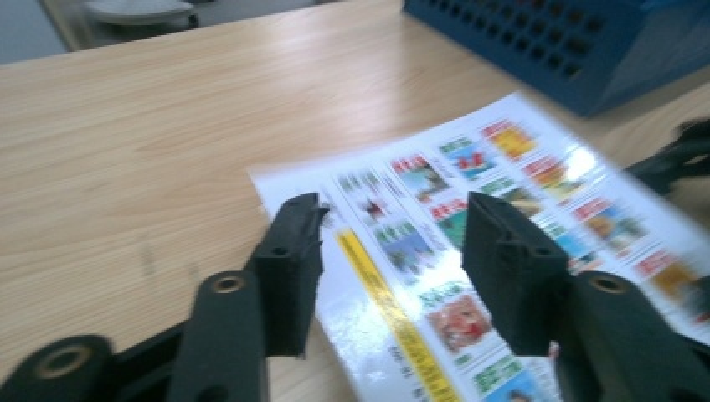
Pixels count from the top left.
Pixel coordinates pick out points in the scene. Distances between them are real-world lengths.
How much distance lies between point (643, 211) and point (272, 131), point to point? Reply in plain English.
=> Going straight from point (643, 211) to point (272, 131) covers 24.7 cm.
Depth of point (434, 258) from the viewer? Reply in plain English.
=> Point (434, 258) sits 18.8 cm from the camera.
Based on this photo, what's the distance between point (190, 97) and point (578, 203)? Reply in plain English.
=> The 3D distance between point (190, 97) and point (578, 203) comes to 29.7 cm.
Distance from camera to point (387, 233): does it exceed 31 cm? Answer yes or no.
=> no
From where this photo was taken, how far away is point (128, 180)? Reply in plain English.
=> The depth at point (128, 180) is 23.7 cm.
